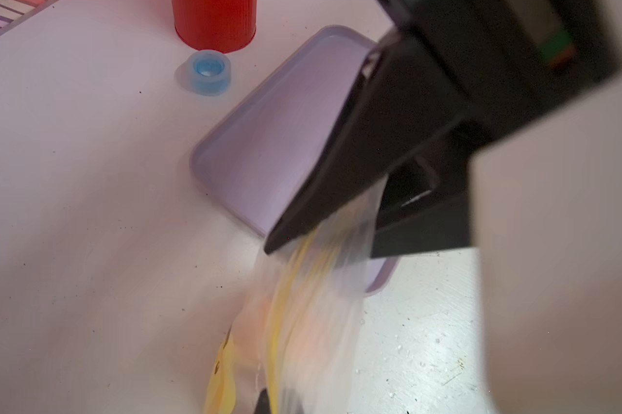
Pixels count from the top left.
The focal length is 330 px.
Q1. Give me the width of the blue tape roll at pixel (207,65), please.
A1. about 4.9 centimeters

Q2. How far does the camera sit from the blue tape roll at pixel (207,65)?
A2. about 38.7 centimeters

